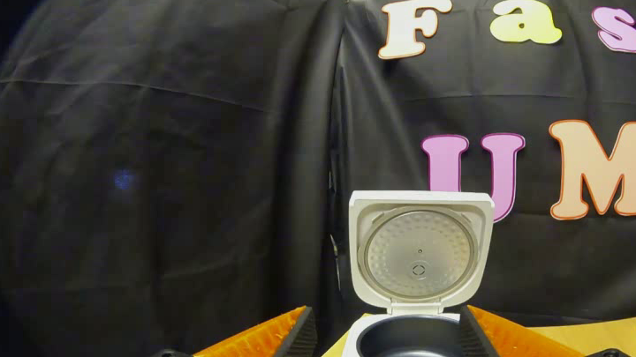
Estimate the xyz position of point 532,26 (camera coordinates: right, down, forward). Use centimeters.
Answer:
(59.4, -54.5, 54.4)

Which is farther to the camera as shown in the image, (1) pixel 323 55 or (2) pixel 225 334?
(1) pixel 323 55

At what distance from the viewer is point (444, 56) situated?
0.748 meters

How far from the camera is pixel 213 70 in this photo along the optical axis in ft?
1.776

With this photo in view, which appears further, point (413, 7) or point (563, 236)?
point (413, 7)

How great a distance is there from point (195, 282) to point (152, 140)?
31.5 centimetres

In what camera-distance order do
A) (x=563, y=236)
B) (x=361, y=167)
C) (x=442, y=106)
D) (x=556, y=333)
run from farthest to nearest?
(x=361, y=167), (x=442, y=106), (x=563, y=236), (x=556, y=333)

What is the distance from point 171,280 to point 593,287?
3.346 feet

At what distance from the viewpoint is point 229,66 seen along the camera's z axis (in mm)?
575

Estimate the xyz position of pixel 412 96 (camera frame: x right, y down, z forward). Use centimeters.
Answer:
(28.6, -29.8, 81.6)

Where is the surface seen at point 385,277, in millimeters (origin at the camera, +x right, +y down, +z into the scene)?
(110, 195, 449)

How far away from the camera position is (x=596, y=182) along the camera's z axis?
1.438 feet

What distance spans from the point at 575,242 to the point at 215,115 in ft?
3.049

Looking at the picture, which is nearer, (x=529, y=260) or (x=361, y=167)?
(x=529, y=260)

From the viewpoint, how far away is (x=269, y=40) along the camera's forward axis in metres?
0.679

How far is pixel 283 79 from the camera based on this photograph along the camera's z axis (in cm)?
73.6

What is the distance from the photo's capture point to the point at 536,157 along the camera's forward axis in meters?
0.554

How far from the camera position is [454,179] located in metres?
0.706

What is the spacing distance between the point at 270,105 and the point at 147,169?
0.367m

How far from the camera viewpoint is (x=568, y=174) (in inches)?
19.29

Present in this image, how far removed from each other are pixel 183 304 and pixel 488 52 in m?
1.063

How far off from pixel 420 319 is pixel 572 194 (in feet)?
1.693

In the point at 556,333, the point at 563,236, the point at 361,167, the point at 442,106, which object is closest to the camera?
the point at 556,333
